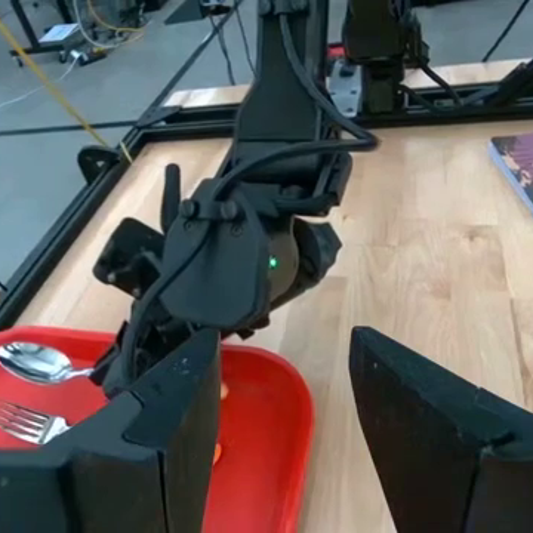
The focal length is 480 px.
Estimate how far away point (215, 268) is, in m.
0.259
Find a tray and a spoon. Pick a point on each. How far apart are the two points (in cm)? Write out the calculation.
Tray: pixel (265, 419), depth: about 38.5 cm
Spoon: pixel (33, 361), depth: about 45.3 cm
Difference in the image plane: about 21.9 cm
Depth difference = 45.3 - 38.5 = 6.8 cm
Distance = sqrt(difference in the image plane^2 + depth difference^2) = sqrt(21.9^2 + 6.8^2) = 22.9 cm
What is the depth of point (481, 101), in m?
0.619
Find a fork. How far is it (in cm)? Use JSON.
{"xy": [33, 427], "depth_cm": 42.8}
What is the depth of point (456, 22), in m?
3.288
